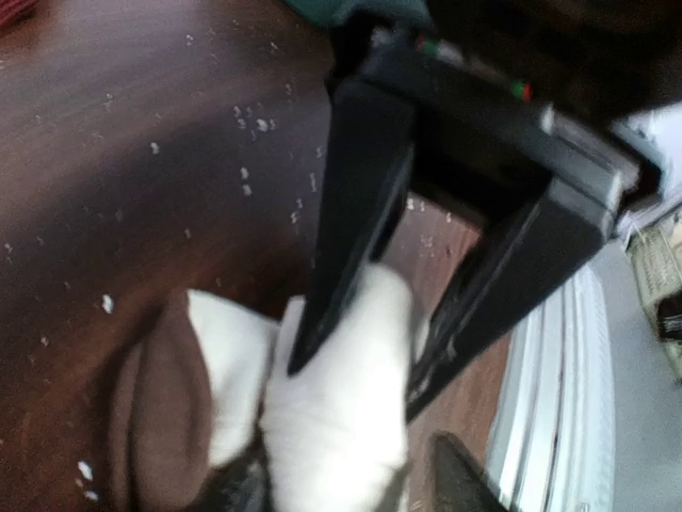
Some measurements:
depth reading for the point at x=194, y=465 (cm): 6.4
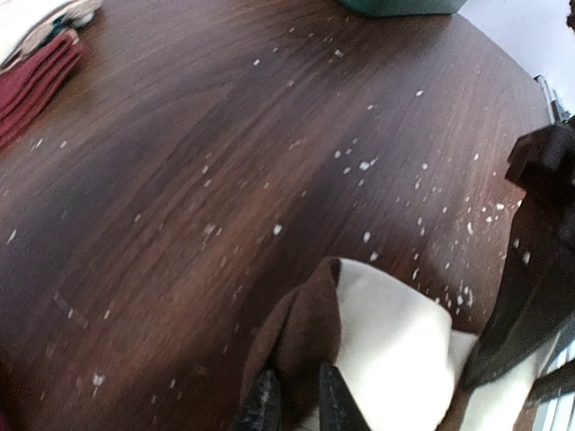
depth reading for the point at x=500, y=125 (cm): 23.0
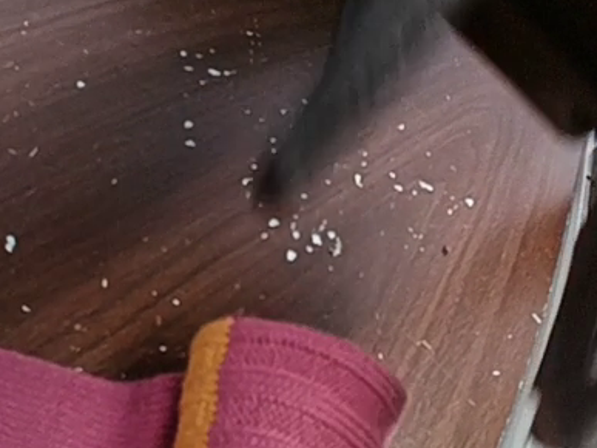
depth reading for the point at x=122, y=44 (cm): 19.3
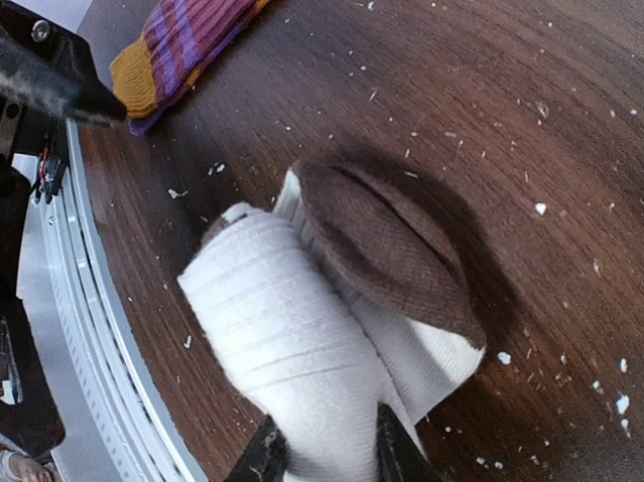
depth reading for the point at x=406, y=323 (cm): 8.7
